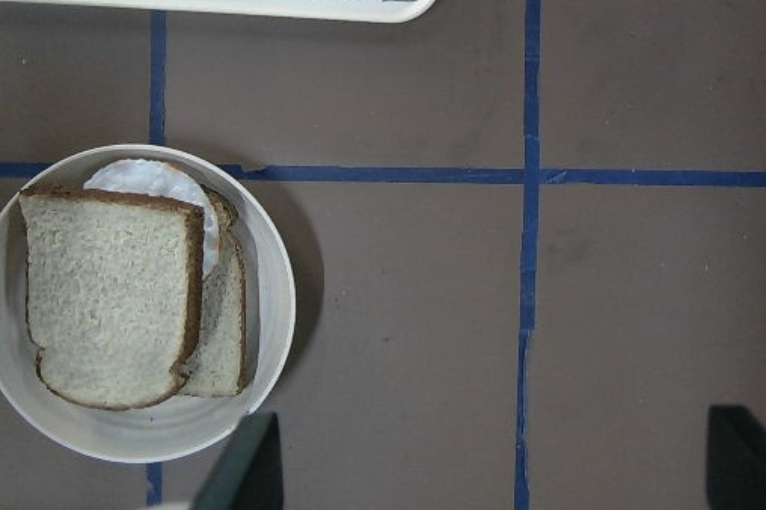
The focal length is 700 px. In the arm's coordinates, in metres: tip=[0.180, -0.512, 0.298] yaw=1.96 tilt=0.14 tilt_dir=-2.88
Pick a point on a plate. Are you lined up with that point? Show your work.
Plate: at (165, 432)
Spot straight below the gripper: (450, 273)
Error right in the image: about -0.189 m
Error up in the image: about -0.099 m
Image right, in the arm's axes = (cos(yaw), sin(yaw)) = (cos(1.96), sin(1.96)) = (-0.379, 0.925)
Image up, in the arm's axes = (-sin(yaw), cos(yaw)) = (-0.925, -0.379)
Move = error right * image right + error up * image up = -0.189 * (-0.379, 0.925) + (-0.099) * (-0.925, -0.379) = (0.163, -0.137) m
Target = tip + move = (0.180, -0.512) + (0.163, -0.137) = (0.343, -0.649) m
Distance to move = sqrt(0.163^2 + (-0.137)^2) = 0.213 m
Lined up (within 0.02 m)? 0.213 >= 0.02, so no
